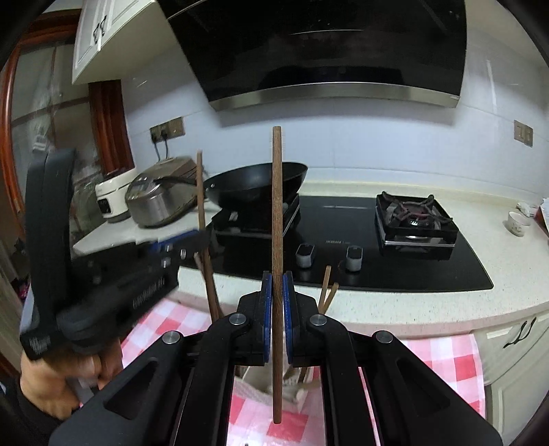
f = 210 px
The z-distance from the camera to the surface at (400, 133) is 626 mm.
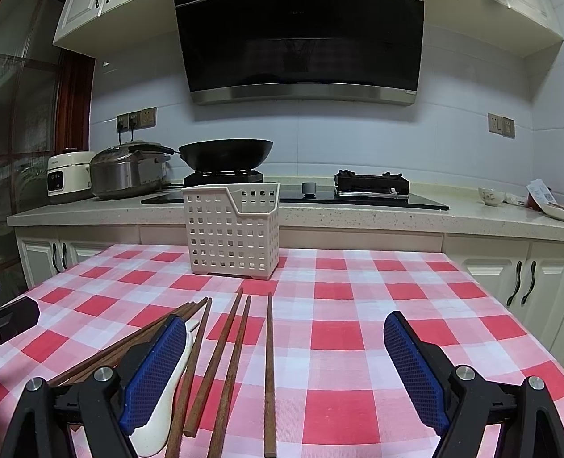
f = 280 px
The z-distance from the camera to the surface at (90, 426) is 43 mm.
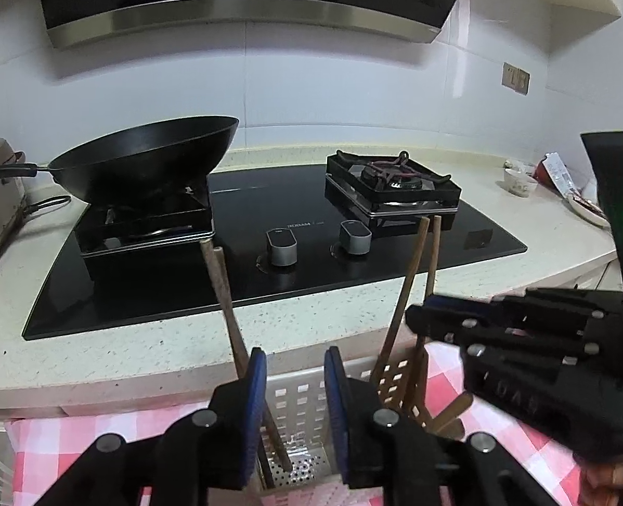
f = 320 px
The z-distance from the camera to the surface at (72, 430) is 264 mm.
